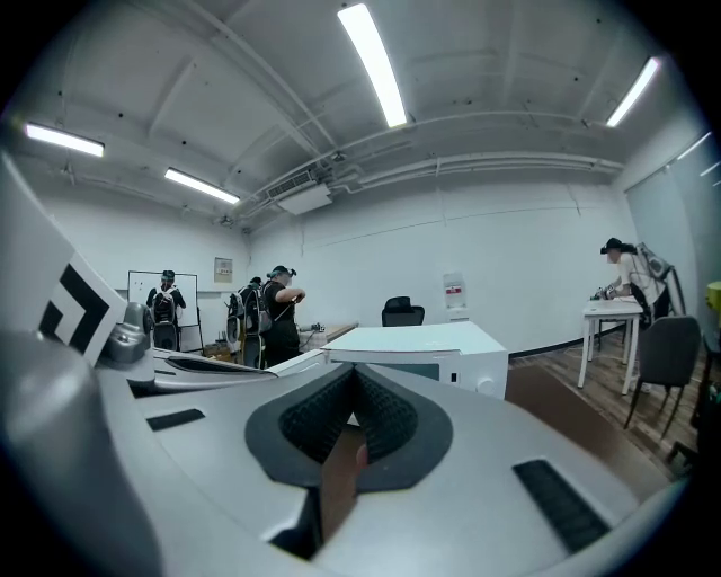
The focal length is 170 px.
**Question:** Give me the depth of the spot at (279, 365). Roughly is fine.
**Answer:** 0.3 m

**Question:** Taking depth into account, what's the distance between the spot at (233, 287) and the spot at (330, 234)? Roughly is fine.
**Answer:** 2.7 m

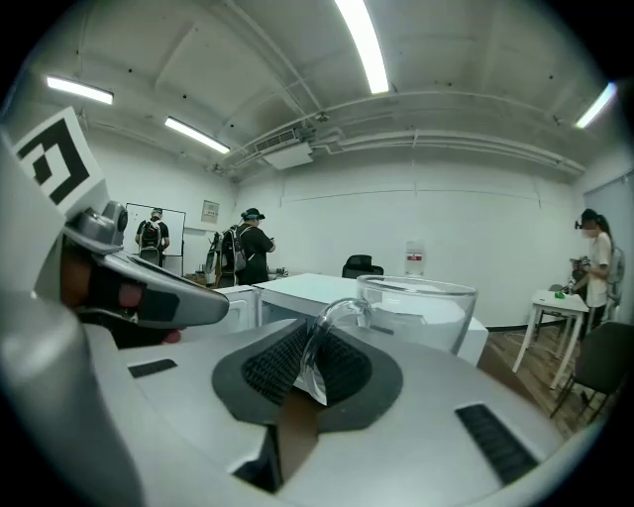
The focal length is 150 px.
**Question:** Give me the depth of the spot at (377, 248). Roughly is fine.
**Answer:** 2.2 m

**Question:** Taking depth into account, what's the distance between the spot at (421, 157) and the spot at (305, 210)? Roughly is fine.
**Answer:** 2.3 m

